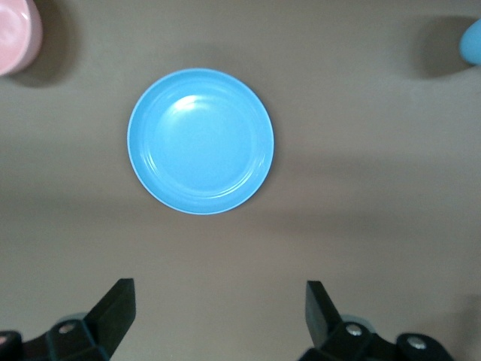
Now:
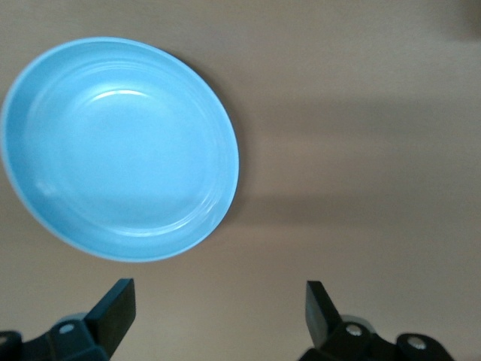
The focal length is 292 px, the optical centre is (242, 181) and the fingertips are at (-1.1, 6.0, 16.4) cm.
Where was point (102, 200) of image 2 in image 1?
[178, 172]
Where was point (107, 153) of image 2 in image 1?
[187, 139]
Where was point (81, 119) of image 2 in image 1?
[174, 116]
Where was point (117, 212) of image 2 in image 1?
[186, 181]
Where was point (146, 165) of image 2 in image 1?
[211, 149]
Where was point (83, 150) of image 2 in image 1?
[172, 137]
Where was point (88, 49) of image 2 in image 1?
[186, 75]
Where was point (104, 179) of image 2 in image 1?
[182, 157]
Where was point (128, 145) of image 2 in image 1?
[201, 135]
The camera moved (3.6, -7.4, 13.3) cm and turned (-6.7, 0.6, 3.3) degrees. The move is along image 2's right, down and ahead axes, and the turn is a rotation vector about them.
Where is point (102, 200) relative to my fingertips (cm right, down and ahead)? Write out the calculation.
In image 1: (178, 172)
Lens distortion: small
Without the rotation = (178, 172) rotated by (6.7, -0.6, -3.3) degrees = (173, 141)
Disparity in x = 173 − 102 = 71 px
Pixels from centre = 173 − 242 = -69 px
Depth = (focal length × move right − pixels from centre × move ahead) ÷ disparity = (292 × 3.6 − (-69) × 13.3) ÷ 71 = (1051.2 − (-917.7)) ÷ 71 = 1968.9 ÷ 71 = 27.7 cm
Right of the camera = (x − centre x) × depth ÷ focal length = (102 − 242) × 27.7 ÷ 292 = -13.3 cm
Down from the camera = (y − centre y) × depth ÷ focal length = (200 − 181) × 27.7 ÷ 292 = 1.8 cm
From the fingertips = (right, down, depth) − fingertips = (-13.3, 1.8, 27.7) − (-1.1, 6.0, 16.4) = (-12.2, -4.2, 11.3) cm
If I closed now, would that point be between the fingertips? no
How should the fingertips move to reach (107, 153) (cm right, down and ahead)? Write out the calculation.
In image 1: (187, 139)
Lens distortion: small
Without the rotation = (187, 139) rotated by (6.7, -0.6, -3.3) degrees = (179, 107)
Disparity in x = 179 − 107 = 72 px
Pixels from centre = 179 − 242 = -63 px
Depth = (focal length × move right − pixels from centre × move ahead) ÷ disparity = (292 × 3.6 − (-63) × 13.3) ÷ 72 = (1051.2 − (-837.9)) ÷ 72 = 1889.1 ÷ 72 = 26.2 cm
Right of the camera = (x − centre x) × depth ÷ focal length = (107 − 242) × 26.2 ÷ 292 = -12.1 cm
Down from the camera = (y − centre y) × depth ÷ focal length = (153 − 181) × 26.2 ÷ 292 = -2.5 cm
From the fingertips = (right, down, depth) − fingertips = (-12.1, -2.5, 26.2) − (-1.1, 6.0, 16.4) = (-11.0, -8.5, 9.8) cm
If I closed now, would that point be between the fingertips? no
